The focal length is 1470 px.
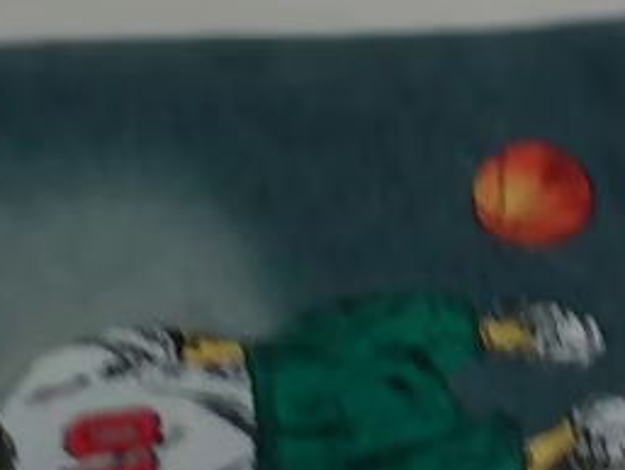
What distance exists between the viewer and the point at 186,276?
1.111ft

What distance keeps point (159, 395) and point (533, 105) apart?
11.1cm

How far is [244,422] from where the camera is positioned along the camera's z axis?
1.040 ft

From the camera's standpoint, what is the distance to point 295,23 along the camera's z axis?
0.378 m

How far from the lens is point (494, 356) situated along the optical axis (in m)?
0.316

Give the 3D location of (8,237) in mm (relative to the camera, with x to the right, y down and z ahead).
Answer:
(-71, 1, 350)

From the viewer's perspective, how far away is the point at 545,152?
340 mm

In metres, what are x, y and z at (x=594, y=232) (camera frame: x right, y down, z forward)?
(0.063, -0.001, 0.327)

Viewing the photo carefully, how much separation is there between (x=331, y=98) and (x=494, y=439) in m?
0.098

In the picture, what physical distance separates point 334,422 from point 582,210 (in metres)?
0.074

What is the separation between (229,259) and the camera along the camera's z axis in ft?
1.113

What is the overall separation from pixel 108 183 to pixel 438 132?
0.080 metres

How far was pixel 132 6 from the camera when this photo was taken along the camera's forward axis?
15.35 inches

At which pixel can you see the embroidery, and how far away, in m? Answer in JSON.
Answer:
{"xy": [258, 434], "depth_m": 0.314}

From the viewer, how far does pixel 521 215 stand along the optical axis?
0.333m
